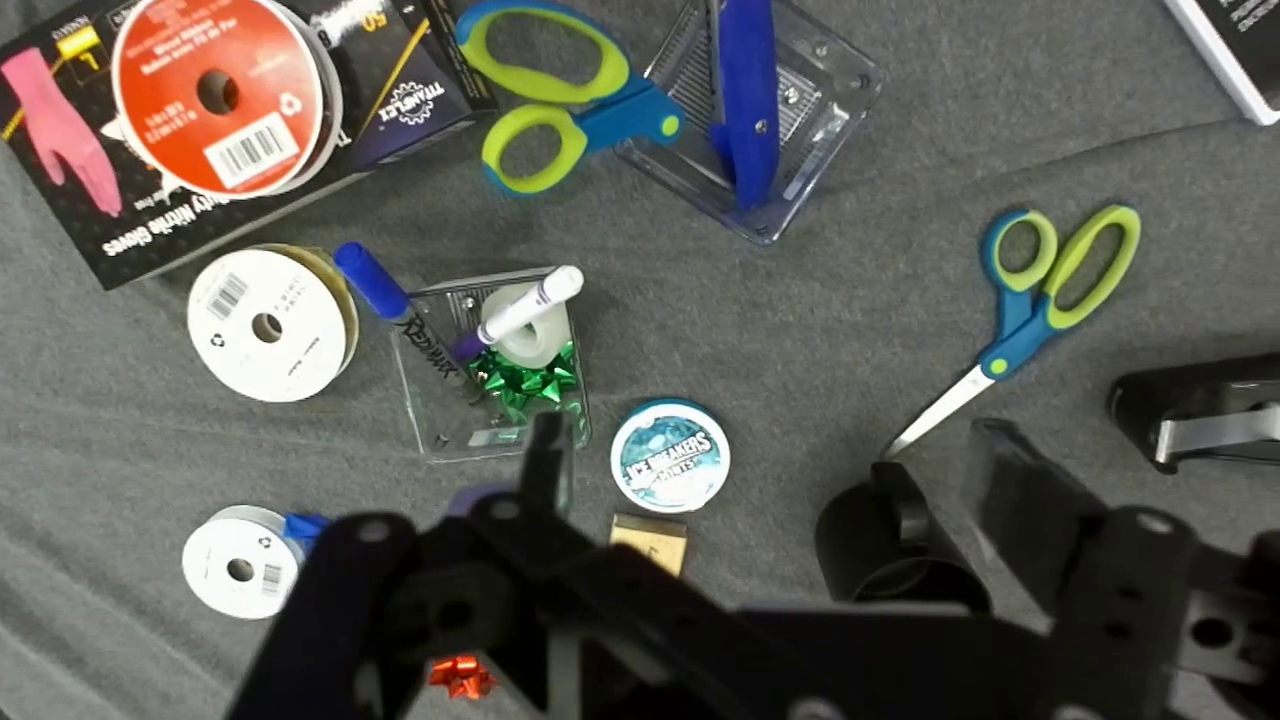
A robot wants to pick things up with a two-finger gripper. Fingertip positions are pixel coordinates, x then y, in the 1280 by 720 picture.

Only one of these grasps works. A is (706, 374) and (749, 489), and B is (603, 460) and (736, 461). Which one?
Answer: B

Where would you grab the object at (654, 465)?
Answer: [[603, 452], [736, 447]]

